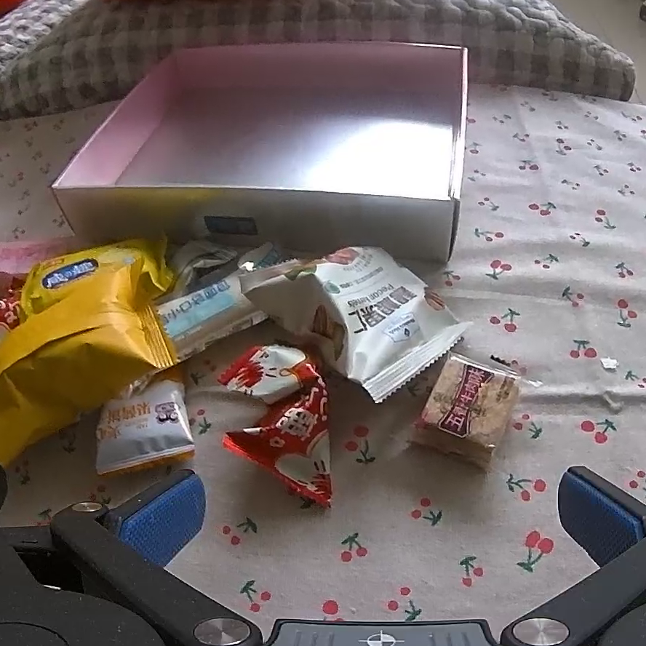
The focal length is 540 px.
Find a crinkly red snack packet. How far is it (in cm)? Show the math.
Pixel: (290, 439)
Edge pixels: (271, 346), (276, 476)
Span in pixels = √((276 − 271)² + (476 − 346)²) = 130 px
Real span ≈ 5.6 cm
Distance from the camera = focal length × real span / span in pixels = 540 × 5.6 / 130 = 23.3 cm
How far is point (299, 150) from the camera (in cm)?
37.2
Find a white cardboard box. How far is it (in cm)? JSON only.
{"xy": [322, 148], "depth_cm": 37.2}
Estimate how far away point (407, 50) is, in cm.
38.8
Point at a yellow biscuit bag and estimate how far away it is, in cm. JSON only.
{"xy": [76, 354], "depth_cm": 20.8}
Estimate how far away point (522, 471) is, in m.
0.232
